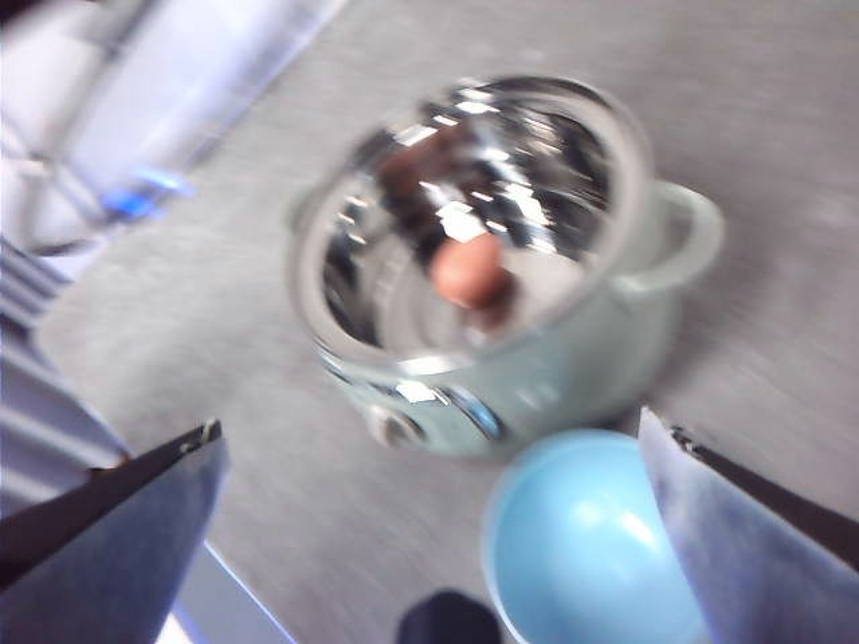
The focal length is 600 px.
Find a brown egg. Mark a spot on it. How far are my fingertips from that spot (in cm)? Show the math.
Where the fingertips would meet: pixel (439, 436), depth ≈ 13.4 cm
Brown egg: pixel (470, 275), depth ≈ 41.1 cm
Ahead = object depth - fingertip depth = 41.1 - 13.4 = 27.7 cm
Right of the fingertips ≈ 2.1 cm
Down from the fingertips ≈ -5.6 cm
Distance = sqrt(ahead^2 + right^2 + down^2) = sqrt(27.7^2 + 2.1^2 + (-5.6)^2) = 28.3 cm
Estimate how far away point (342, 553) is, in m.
0.426
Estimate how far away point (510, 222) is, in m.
0.472
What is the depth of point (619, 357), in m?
0.346
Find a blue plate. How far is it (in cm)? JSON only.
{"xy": [580, 562], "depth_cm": 35.3}
